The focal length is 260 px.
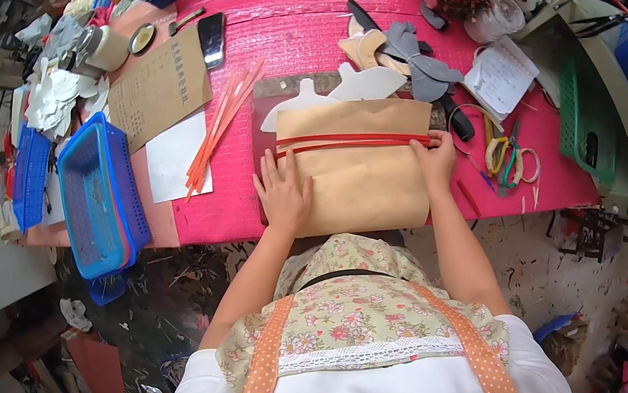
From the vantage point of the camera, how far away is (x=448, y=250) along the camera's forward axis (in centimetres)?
35.6

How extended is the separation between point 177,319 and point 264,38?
181.5 centimetres

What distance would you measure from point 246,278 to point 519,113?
70.3 cm

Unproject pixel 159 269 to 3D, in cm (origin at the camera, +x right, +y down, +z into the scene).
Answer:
(-107.0, 48.4, 150.4)

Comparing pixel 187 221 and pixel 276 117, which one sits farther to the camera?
pixel 187 221

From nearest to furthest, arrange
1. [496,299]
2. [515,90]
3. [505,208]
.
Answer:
[496,299] < [515,90] < [505,208]

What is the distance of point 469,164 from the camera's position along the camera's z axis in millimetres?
503

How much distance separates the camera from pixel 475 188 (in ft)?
1.668

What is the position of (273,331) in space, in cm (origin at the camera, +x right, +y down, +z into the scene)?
(-4.0, 12.8, 22.3)

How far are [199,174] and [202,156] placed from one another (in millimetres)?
40

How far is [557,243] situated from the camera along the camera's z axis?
1.124m

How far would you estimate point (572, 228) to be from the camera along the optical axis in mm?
1094

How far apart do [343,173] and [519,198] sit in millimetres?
455

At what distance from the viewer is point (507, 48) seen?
1.433 feet

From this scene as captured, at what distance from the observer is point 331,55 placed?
1.681 feet

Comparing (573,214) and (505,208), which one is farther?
(573,214)

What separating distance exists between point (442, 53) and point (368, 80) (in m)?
0.223

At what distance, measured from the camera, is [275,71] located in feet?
1.717

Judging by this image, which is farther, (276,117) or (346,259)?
(276,117)

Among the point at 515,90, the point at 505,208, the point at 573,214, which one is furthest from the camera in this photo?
the point at 573,214

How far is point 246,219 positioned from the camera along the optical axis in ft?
1.814

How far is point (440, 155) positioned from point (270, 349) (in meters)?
0.409

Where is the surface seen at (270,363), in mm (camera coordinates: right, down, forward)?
(-38, 137, 181)
